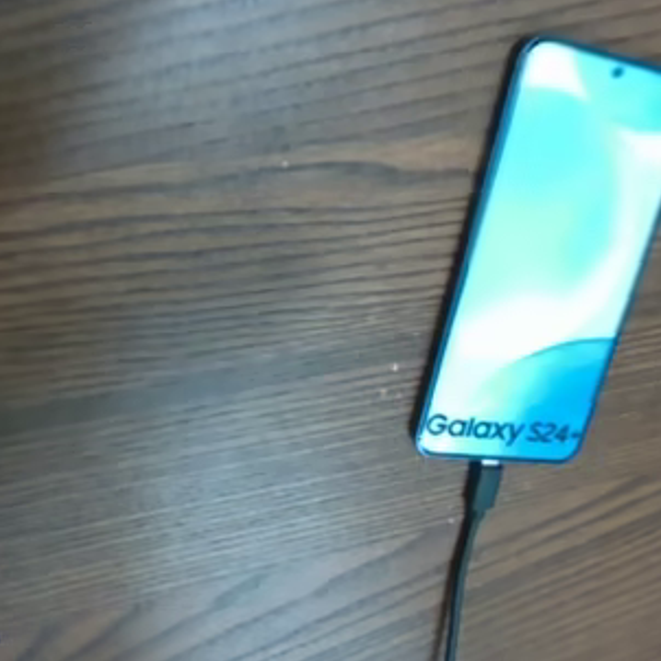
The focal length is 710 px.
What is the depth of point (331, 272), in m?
0.249
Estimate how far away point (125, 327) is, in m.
0.236
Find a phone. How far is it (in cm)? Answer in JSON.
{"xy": [598, 110], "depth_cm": 24.7}
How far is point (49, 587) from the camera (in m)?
0.260
